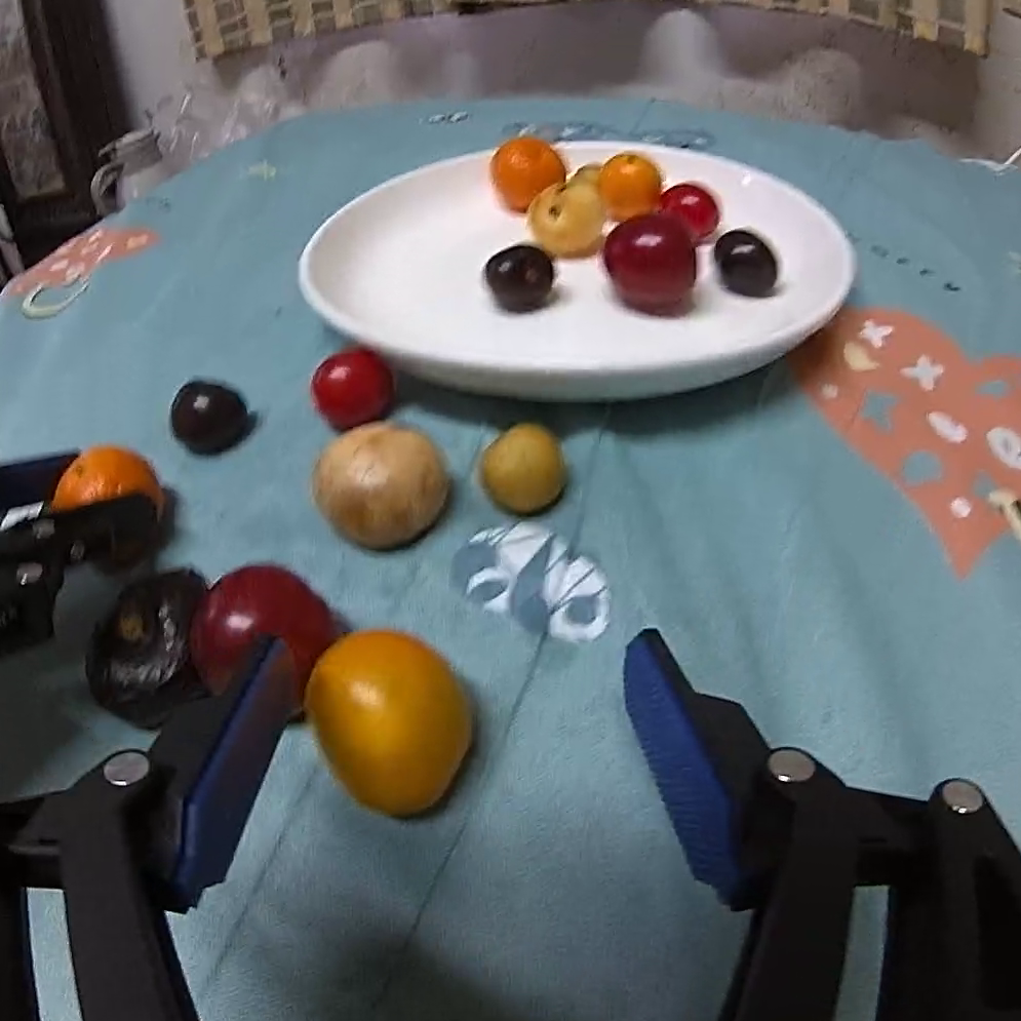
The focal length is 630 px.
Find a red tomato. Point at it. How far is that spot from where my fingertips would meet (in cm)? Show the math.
Where the fingertips would meet: at (465, 656), depth ≈ 12.9 cm
Red tomato: at (353, 389), depth ≈ 22.5 cm
Forward = object depth - fingertip depth = 22.5 - 12.9 = 9.6 cm
Right of the fingertips ≈ -4.0 cm
Down from the fingertips ≈ -7.0 cm
Distance = √(forward² + right² + down²) = √(9.6² + (-4.0)² + (-7.0)²) = 12.5 cm
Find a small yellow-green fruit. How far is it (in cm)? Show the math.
Pixel: (522, 469)
Opposite edges: (486, 496), (562, 446)
Span in the image = √((562 - 486)² + (496 - 446)²) = 91 px
Actual span ≈ 2.7 cm
Distance = focal length × actual span / span in the image = 630 × 2.7 / 91 = 18.7 cm
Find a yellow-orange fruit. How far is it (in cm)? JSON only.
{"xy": [389, 720], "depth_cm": 12.2}
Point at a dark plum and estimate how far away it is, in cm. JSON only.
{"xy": [207, 415], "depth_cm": 23.1}
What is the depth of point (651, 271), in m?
0.23
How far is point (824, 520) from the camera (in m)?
0.17
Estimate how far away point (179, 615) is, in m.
0.16
